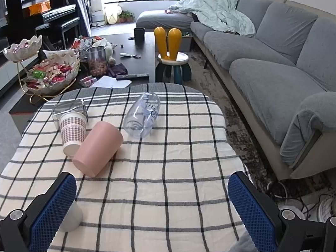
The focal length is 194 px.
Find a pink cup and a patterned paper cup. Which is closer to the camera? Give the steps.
Pink cup: pixel (98, 149), depth ≈ 37.1 cm
Patterned paper cup: pixel (72, 132), depth ≈ 41.2 cm
Compare the depths: 37.1 < 41.2
Closer: pink cup
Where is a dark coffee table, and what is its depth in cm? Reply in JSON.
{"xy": [130, 61], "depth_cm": 110.0}
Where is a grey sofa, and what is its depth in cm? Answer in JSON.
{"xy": [306, 67], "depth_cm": 102.1}
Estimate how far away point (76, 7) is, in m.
2.811
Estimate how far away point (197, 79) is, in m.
1.751
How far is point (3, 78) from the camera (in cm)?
150.3
